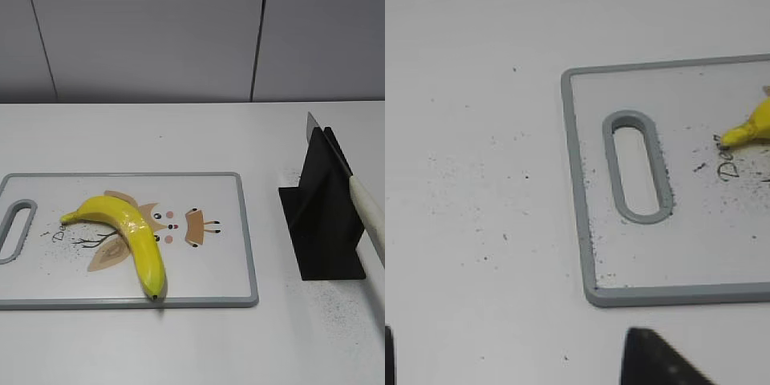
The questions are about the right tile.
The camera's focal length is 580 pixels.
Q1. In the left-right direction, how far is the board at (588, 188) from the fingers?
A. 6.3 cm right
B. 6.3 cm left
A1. A. 6.3 cm right

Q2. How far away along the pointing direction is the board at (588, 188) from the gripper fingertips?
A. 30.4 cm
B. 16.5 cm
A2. A. 30.4 cm

